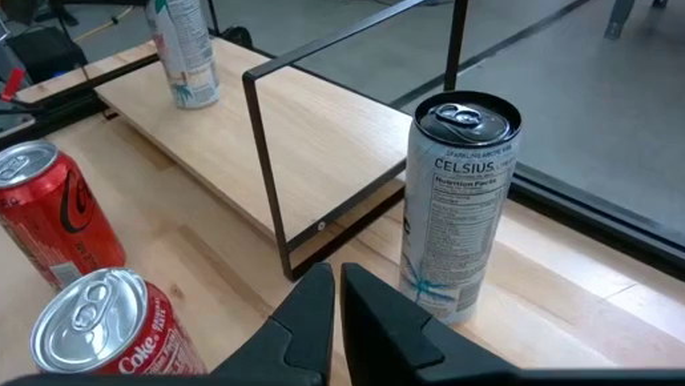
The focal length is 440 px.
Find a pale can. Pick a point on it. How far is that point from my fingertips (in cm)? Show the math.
Where the fingertips would meet: at (344, 285), depth ≈ 10.9 cm
Pale can: at (466, 125), depth ≈ 21.8 cm
Ahead = object depth − fingertip depth = 21.8 − 10.9 = 10.9 cm
Right of the fingertips ≈ 7.2 cm
Down from the fingertips ≈ -6.2 cm
Distance = √(ahead² + right² + down²) = √(10.9² + 7.2² + (-6.2)²) = 14.5 cm
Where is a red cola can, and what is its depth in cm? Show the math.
Pixel: (108, 329)
Opposite edges: (36, 322), (177, 322)
Apparent span = 177 − 36 = 141 px
True span ≈ 6.3 cm
Distance from the camera = focal length × true span ÷ apparent span = 440 × 6.3 ÷ 141 = 19.7 cm
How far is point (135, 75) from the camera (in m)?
0.582
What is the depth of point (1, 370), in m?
0.322
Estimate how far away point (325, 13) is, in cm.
314.8
